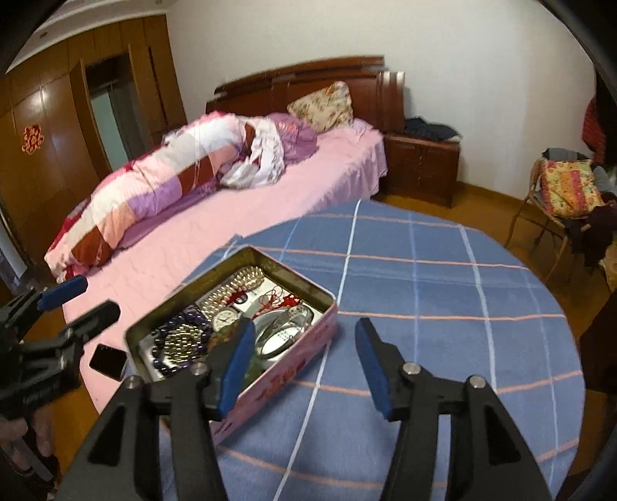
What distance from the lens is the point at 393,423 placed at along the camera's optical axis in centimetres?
16.1

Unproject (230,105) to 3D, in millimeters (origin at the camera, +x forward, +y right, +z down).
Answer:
(1902, -701, -1583)

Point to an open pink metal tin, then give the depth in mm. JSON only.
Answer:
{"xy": [292, 370], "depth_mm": 202}

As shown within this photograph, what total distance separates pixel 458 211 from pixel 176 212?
1.709 meters

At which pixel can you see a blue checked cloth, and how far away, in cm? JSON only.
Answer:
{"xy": [444, 288], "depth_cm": 25.1}

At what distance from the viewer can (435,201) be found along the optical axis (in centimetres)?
144.4

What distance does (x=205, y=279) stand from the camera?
27.1cm

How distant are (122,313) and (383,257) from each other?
0.634 metres

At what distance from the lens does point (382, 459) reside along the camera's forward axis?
0.137 meters

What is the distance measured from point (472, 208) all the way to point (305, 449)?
6.063 feet

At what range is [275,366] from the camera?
0.579 feet

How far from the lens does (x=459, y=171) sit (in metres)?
1.523

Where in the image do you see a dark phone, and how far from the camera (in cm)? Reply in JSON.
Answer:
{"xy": [108, 362], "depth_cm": 37.1}

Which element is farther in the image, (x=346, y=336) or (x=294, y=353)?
(x=346, y=336)

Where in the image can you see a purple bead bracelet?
(184, 313)

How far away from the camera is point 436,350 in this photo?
20.1 cm

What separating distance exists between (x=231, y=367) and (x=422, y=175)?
168.0 centimetres

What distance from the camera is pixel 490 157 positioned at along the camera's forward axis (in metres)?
1.279

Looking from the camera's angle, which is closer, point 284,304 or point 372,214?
point 284,304

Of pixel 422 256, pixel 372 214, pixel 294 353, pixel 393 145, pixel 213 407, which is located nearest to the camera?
pixel 213 407

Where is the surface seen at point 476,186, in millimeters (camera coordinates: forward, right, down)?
(1500, 1470, -643)

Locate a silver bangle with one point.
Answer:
(286,328)

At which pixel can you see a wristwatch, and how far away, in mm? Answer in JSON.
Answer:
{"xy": [224, 317], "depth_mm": 255}
